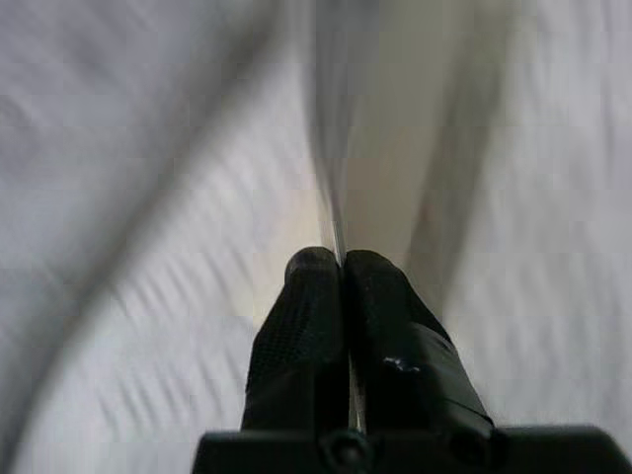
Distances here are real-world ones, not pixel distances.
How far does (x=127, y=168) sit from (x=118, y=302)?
3.79 inches

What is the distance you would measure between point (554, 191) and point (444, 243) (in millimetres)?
54

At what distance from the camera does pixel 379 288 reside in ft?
0.246

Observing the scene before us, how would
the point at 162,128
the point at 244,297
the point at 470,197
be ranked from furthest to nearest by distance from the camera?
the point at 162,128 → the point at 244,297 → the point at 470,197

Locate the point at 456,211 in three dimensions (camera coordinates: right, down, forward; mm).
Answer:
(71, -11, 200)

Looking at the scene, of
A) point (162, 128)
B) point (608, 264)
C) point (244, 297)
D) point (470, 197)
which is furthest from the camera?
point (162, 128)

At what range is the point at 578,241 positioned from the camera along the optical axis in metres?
0.172

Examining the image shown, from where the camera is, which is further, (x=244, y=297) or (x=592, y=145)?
(x=244, y=297)

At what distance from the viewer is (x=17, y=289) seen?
0.873 feet

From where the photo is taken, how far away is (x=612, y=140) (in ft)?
0.590

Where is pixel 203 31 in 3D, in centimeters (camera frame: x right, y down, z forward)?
(-8.3, -15.1, 29.7)

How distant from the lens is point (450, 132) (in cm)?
21.6

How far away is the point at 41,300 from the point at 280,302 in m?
0.268

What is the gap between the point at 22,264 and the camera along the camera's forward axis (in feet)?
0.877

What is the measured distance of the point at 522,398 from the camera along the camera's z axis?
0.162 m

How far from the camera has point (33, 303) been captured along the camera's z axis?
270mm

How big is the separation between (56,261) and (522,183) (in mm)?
290

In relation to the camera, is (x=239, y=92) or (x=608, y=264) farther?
(x=239, y=92)

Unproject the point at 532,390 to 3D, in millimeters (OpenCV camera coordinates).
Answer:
(88, 63, 162)

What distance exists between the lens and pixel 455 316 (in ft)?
0.601

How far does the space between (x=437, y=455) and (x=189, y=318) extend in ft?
0.732

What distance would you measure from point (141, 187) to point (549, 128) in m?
0.264

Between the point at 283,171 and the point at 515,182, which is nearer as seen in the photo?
the point at 515,182
